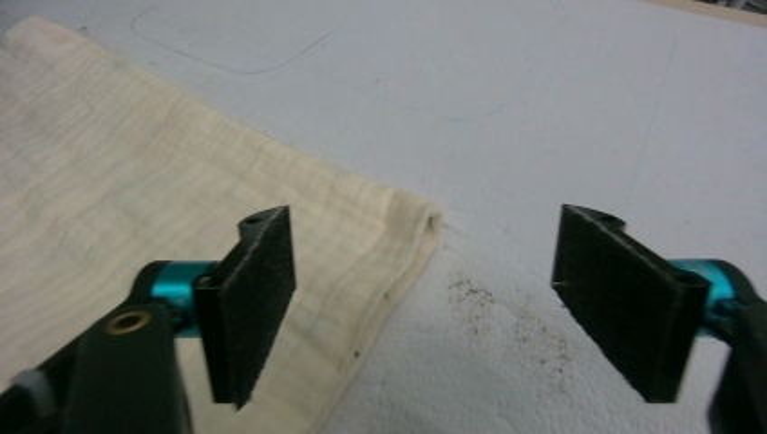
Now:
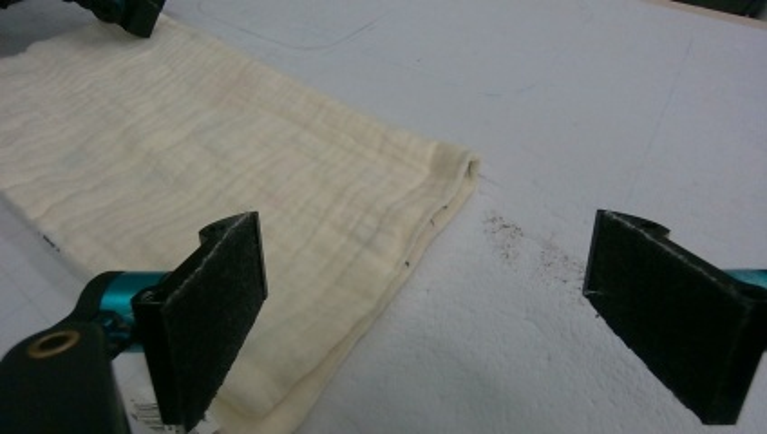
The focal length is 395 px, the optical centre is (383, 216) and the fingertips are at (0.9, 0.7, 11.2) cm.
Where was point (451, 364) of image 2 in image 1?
out of view
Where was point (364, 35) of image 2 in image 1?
[314, 55]
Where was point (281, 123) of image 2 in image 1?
[213, 175]
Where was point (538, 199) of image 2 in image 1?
[510, 253]
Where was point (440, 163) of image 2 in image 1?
[396, 218]
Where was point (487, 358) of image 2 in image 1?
out of view
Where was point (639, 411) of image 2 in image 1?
out of view
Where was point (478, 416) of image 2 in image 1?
out of view
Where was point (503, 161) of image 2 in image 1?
[471, 205]
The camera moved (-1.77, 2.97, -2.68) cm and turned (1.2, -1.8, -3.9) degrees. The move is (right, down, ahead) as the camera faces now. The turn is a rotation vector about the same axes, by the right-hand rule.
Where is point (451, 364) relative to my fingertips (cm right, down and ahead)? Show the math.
Match in image 1: out of view, so can't triangulate
Estimated depth: about 13.6 cm
Right of the camera = (x - centre x) * depth / focal length = (451 - 383) * 13.6 / 395 = 2.3 cm
Down from the camera = (y - centre y) * depth / focal length = (364 - 216) * 13.6 / 395 = 5.1 cm
From the fingertips = (right, down, depth) - fingertips = (2.3, 5.1, 13.6) - (0.9, 0.7, 11.2) = (1.4, 4.4, 2.4) cm
If I closed now, would that point be between the fingertips? no
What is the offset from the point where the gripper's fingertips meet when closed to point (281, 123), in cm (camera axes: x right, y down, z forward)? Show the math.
Match in image 1: (213, 175)
Lens distortion: small
Corrected for the turn = (213, 175) rotated by (-1.2, 1.8, 3.9) degrees = (231, 173)
Disparity in x = 231 - 281 = -50 px
Pixels from centre = 231 - 383 = -152 px
Depth = (focal length * move right - pixels from centre * move ahead) / disparity = (395 * (-1.77) - (-152) * (-2.68)) / (-50) = (-699.15 - 407.36) / (-50) = -1106.51 / (-50) = 22.1 cm
Right of the camera = (x - centre x) * depth / focal length = (281 - 383) * 22.1 / 395 = -5.7 cm
Down from the camera = (y - centre y) * depth / focal length = (123 - 216) * 22.1 / 395 = -5.2 cm
From the fingertips = (right, down, depth) - fingertips = (-5.7, -5.2, 22.1) - (0.9, 0.7, 11.2) = (-6.6, -5.9, 10.9) cm
If I closed now, would that point be between the fingertips? no
